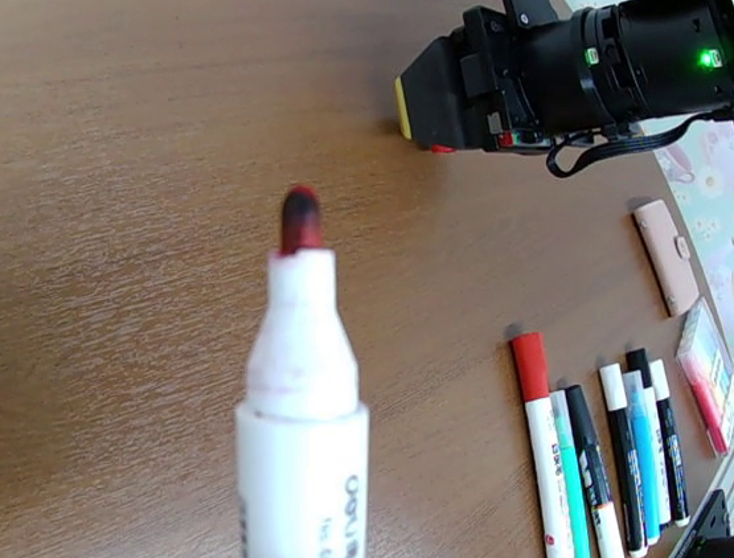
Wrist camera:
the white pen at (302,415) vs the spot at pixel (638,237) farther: The spot at pixel (638,237).
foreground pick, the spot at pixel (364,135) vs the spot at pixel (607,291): The spot at pixel (364,135).
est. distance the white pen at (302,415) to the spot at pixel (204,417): 171 mm.
